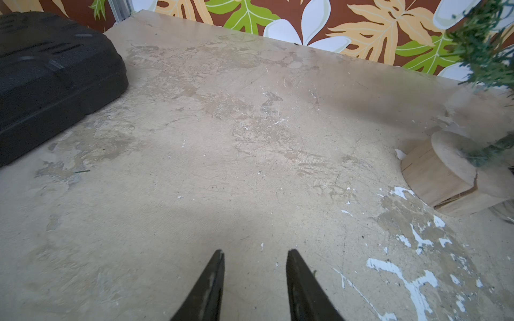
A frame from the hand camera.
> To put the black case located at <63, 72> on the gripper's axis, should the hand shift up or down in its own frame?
up
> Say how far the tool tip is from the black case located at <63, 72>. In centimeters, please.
25.8 cm
